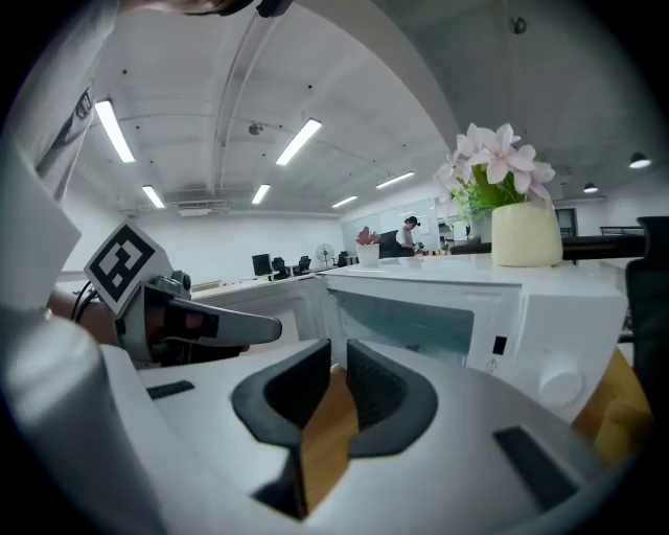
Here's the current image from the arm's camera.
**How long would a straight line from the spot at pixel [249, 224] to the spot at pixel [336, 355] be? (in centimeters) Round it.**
483

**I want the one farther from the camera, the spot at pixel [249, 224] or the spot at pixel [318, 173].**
spot at pixel [249, 224]

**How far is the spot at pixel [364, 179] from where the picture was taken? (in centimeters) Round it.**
400

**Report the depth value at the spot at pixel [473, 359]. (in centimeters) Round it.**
13

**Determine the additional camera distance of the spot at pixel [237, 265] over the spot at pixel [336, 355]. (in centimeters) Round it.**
349

